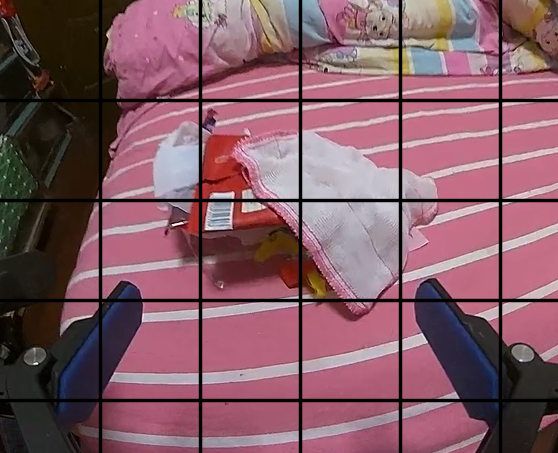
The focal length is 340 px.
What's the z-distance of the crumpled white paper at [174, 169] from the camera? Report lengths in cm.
33.7 centimeters

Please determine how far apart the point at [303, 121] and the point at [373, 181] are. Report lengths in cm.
23.5 centimeters

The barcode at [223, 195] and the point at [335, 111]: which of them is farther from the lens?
The point at [335, 111]

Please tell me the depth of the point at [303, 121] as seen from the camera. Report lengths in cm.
50.9 centimeters

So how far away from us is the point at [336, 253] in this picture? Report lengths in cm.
27.9 centimeters

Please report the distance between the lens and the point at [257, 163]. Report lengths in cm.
29.0 centimeters

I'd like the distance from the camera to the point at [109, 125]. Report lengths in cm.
162.5 centimeters

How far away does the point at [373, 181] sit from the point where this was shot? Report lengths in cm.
31.5 centimeters

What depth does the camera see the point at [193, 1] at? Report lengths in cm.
56.9 centimeters

